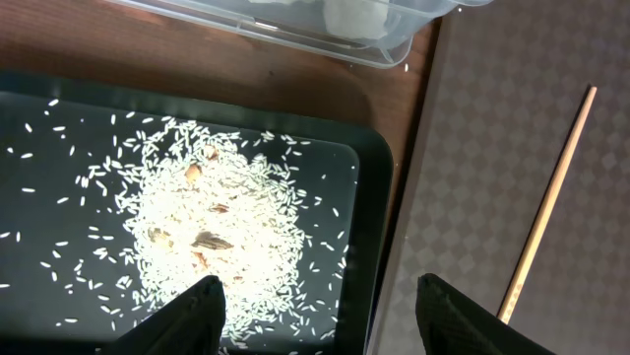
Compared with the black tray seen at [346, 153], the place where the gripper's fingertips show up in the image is lower.
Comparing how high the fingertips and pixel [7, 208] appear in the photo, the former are lower.
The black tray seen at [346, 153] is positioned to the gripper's right.
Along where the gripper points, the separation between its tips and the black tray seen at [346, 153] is 0.146 meters.
